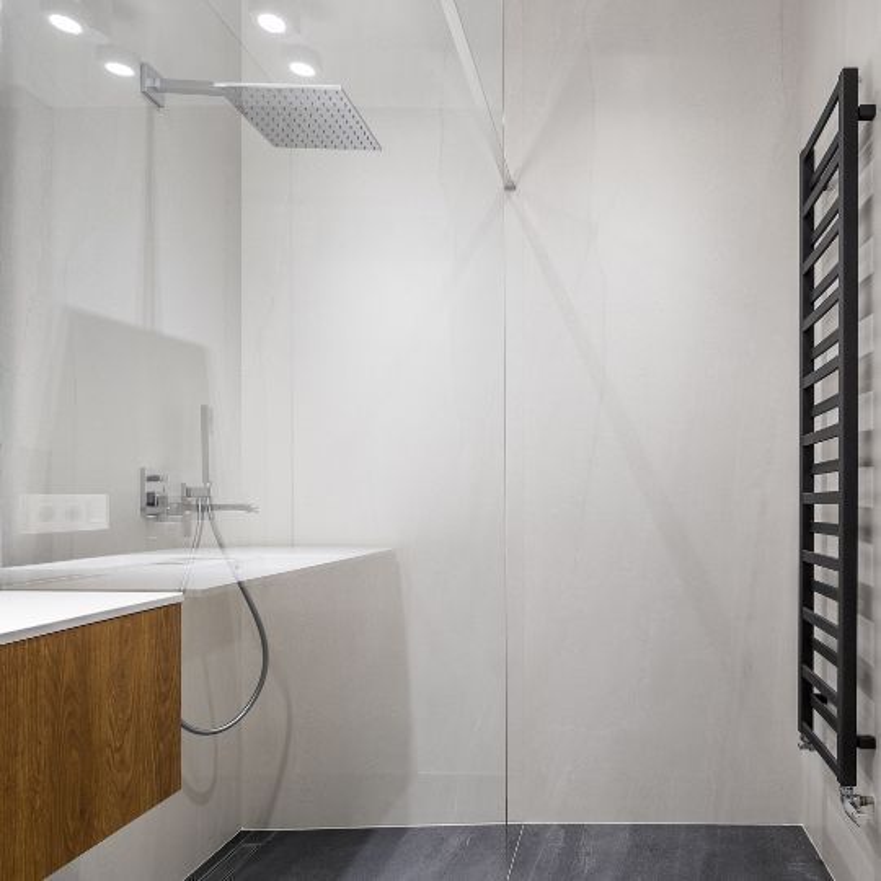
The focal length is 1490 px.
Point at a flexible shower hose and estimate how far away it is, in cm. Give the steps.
Pixel: (252, 607)
Endpoints: (209, 498), (239, 721)
Apparent size = √((239 - 209)² + (721 - 498)²) = 225 px
Actual size ≈ 53.3 cm
Depth = focal length × actual size / apparent size = 1490 × 53.3 / 225 = 353.0 cm
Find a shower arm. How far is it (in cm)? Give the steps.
Pixel: (173, 87)
Endpoints: (141, 82), (222, 92)
Apparent size = √((222 - 141)² + (92 - 82)²) = 82 px
Actual size ≈ 18.5 cm
Depth = focal length × actual size / apparent size = 1490 × 18.5 / 82 = 336.2 cm
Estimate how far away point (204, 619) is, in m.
3.57
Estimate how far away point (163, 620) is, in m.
3.52
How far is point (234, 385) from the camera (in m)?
3.61
